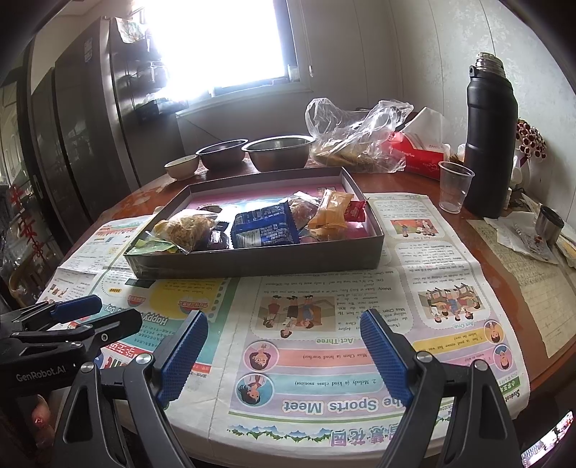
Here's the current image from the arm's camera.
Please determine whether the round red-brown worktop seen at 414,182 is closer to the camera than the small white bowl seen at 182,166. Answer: yes
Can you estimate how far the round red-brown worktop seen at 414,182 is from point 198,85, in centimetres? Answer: Somewhere around 150.0 centimetres.
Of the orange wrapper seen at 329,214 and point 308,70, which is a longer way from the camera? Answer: Point 308,70 is further away.
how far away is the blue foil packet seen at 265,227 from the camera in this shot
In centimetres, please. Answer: The blue foil packet seen at 265,227 sits about 22.1 centimetres away.
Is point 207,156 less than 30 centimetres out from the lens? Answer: no
